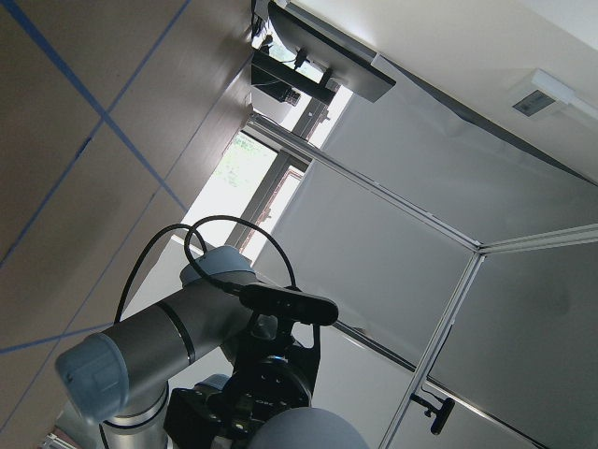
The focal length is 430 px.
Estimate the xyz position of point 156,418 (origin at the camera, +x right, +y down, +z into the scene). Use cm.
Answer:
(-15.8, 21.4, 48.2)

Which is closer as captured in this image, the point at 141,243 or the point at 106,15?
the point at 106,15

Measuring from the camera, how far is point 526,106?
270.3 centimetres

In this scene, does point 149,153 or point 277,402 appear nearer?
point 277,402

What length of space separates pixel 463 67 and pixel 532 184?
3.347 feet

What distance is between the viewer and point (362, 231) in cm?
285.5

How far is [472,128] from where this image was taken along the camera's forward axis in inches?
122.63

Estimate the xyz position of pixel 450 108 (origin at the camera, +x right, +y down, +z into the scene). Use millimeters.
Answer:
(1089, -841, 3112)

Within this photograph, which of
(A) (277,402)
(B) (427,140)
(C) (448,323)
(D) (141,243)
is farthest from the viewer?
(B) (427,140)

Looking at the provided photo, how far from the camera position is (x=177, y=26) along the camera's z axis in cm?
66.3

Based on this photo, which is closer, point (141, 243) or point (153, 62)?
point (153, 62)

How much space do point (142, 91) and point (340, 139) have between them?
7.957 feet

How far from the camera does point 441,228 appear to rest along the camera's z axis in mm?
1503

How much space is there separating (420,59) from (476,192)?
99.5 cm

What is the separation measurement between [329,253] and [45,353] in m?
2.06

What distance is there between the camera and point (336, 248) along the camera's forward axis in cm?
282.9

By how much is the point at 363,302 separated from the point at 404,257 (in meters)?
0.40

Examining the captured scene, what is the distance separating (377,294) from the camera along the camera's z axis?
2814 millimetres

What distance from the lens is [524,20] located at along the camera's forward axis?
7.021 feet

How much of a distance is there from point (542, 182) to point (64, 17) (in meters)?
3.34

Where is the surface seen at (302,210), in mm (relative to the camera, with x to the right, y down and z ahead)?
(21, -107, 2842)

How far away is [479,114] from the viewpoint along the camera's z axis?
3139 mm

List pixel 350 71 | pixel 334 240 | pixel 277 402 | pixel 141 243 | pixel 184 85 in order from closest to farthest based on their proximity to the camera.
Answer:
pixel 277 402 → pixel 184 85 → pixel 350 71 → pixel 141 243 → pixel 334 240
